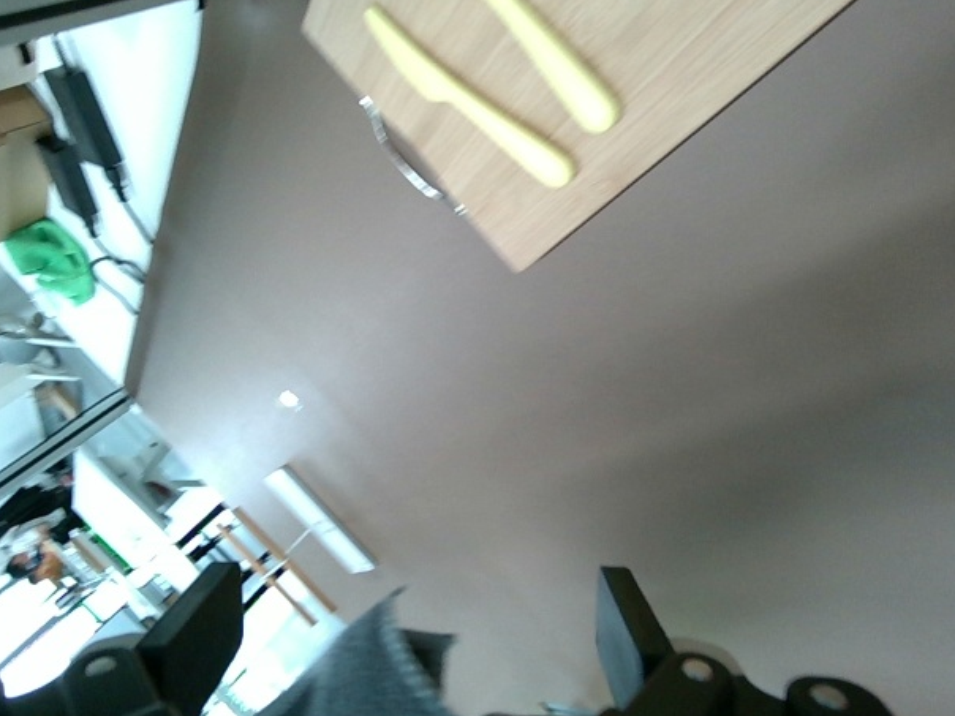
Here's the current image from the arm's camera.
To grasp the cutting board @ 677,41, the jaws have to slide right.
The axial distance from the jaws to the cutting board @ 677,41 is 0.17 meters.
